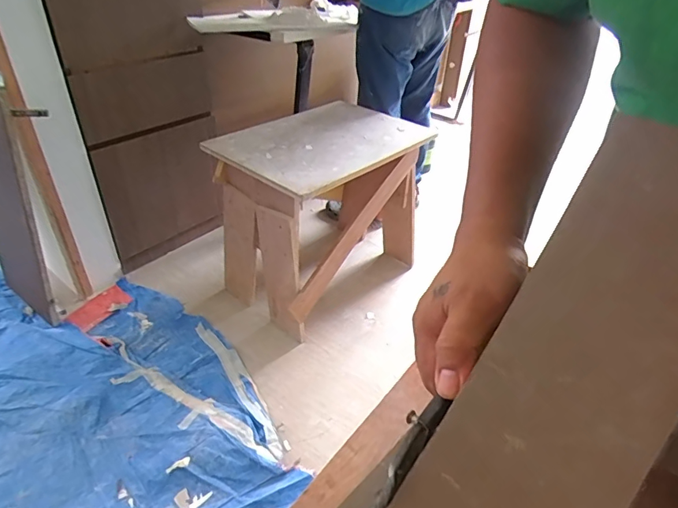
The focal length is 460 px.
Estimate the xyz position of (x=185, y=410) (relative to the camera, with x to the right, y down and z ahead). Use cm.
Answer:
(-39.4, 40.1, 117.1)

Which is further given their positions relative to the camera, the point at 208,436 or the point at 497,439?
the point at 208,436

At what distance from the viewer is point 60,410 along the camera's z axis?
1169mm

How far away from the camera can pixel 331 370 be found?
1.334 metres

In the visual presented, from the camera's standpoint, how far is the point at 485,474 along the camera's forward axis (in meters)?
0.245

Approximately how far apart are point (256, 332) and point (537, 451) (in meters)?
1.253

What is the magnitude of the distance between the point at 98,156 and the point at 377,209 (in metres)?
0.844

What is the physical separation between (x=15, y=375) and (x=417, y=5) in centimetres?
152.1

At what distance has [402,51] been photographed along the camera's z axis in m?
1.401

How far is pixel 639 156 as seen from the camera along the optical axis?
238mm

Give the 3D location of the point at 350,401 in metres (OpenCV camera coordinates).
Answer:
(0.032, 0.401, 1.240)

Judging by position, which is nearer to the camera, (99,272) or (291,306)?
(291,306)

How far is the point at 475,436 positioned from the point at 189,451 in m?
0.995

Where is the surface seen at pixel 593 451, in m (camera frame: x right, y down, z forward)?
(0.129, 0.100, 0.232)

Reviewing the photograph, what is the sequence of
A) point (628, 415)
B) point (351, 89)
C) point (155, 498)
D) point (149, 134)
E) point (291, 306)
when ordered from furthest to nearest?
1. point (351, 89)
2. point (149, 134)
3. point (291, 306)
4. point (155, 498)
5. point (628, 415)

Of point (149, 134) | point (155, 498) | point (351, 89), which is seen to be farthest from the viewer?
point (351, 89)

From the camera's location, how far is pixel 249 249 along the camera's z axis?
1.353 meters

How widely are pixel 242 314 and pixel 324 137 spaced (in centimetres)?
62.8

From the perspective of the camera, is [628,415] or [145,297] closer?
[628,415]

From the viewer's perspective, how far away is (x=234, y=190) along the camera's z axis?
4.362 feet

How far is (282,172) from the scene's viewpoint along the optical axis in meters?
1.161

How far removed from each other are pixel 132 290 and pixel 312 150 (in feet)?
2.729

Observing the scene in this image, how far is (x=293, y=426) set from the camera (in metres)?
1.174
